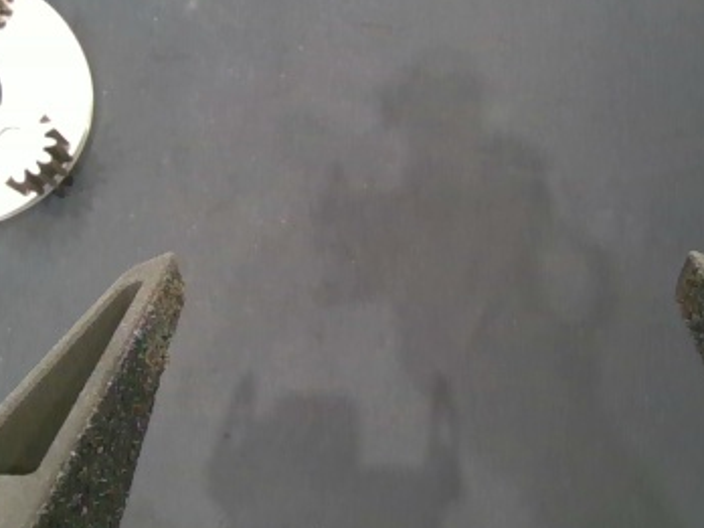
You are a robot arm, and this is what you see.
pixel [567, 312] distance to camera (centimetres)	35.9
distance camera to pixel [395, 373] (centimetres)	34.8
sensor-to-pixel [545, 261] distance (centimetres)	36.4
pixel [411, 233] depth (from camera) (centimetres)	36.2
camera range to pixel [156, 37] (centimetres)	37.2
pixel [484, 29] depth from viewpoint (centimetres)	38.5
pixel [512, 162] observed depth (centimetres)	37.2
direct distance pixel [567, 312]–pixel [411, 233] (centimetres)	9.7
